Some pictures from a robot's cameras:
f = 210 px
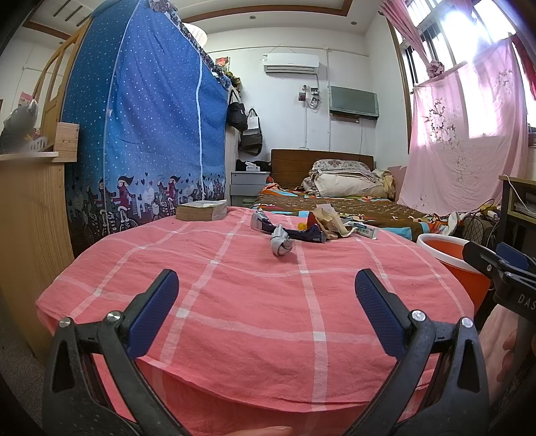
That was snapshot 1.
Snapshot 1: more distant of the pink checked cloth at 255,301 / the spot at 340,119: spot at 340,119
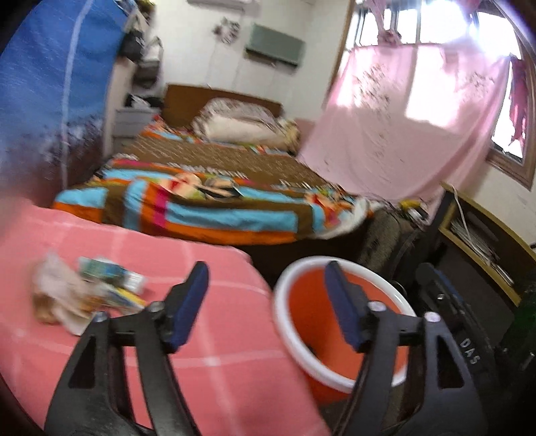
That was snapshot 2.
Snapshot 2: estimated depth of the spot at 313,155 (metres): 1.64
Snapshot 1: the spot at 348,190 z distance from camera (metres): 2.02
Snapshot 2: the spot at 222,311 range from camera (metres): 0.20
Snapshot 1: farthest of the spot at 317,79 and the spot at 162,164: spot at 317,79
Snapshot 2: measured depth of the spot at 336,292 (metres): 0.09
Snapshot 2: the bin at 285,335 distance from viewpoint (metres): 0.21
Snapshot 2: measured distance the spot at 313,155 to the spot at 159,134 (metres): 1.31
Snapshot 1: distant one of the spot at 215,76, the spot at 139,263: spot at 215,76
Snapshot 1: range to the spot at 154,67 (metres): 0.69
